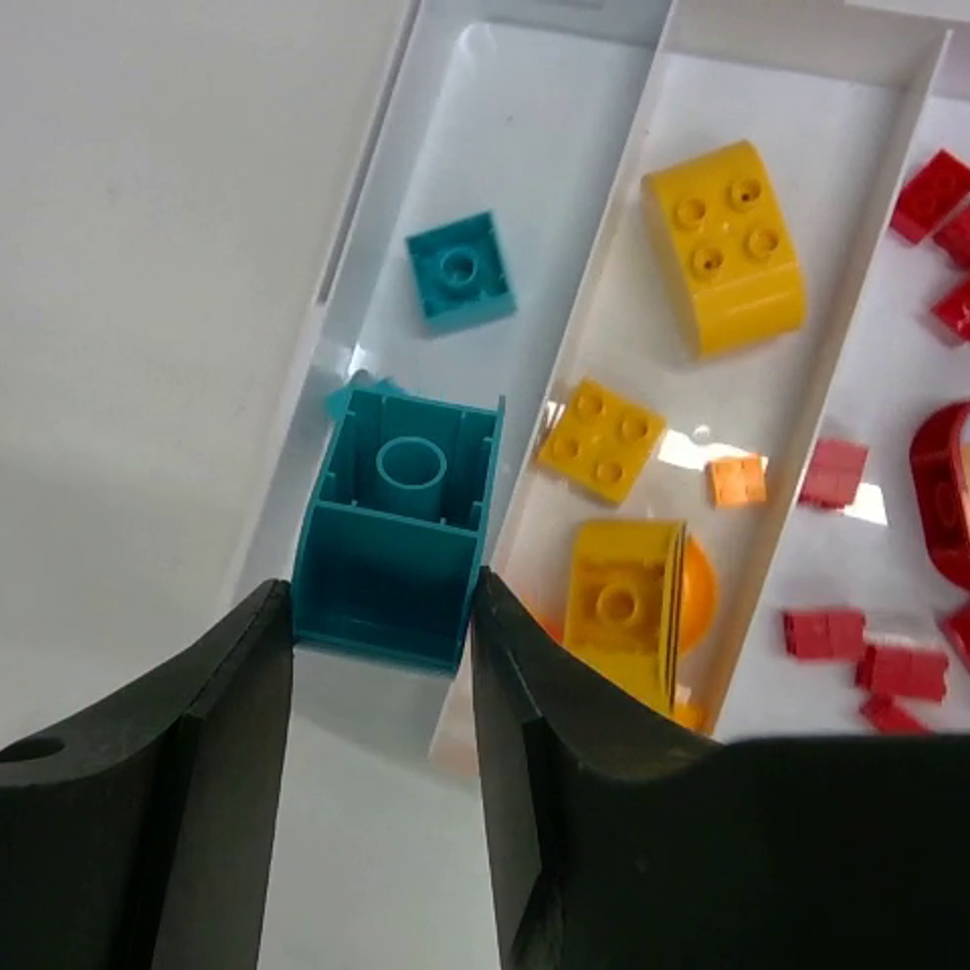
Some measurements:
The teal lego near (x=395, y=530): how long?
~52 millimeters
Tell me the width of the teal lego near (x=395, y=530) in the real world.
~32 millimeters
